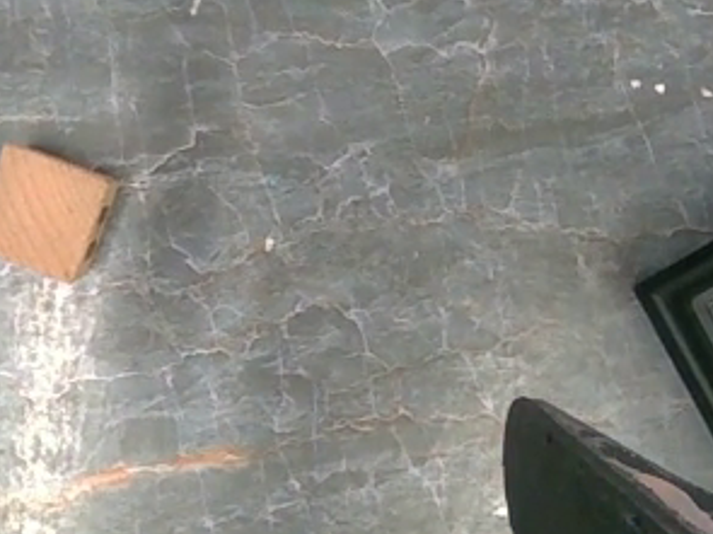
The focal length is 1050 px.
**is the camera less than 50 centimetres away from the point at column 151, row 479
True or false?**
True.

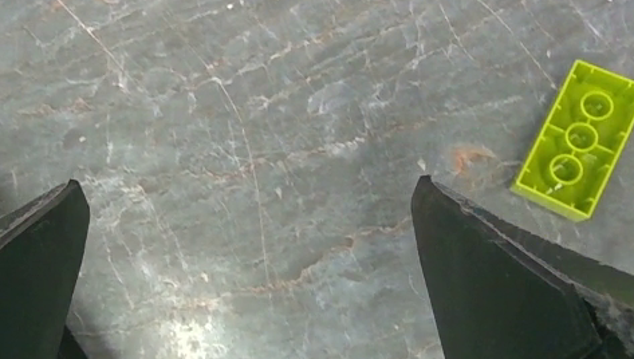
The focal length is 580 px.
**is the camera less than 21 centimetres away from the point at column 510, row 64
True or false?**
False.

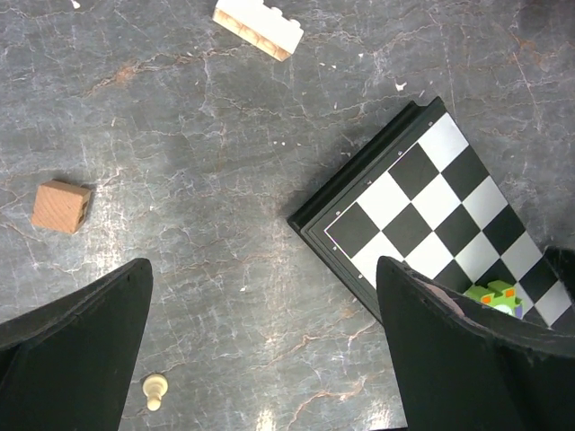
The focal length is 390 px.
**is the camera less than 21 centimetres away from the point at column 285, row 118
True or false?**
False.

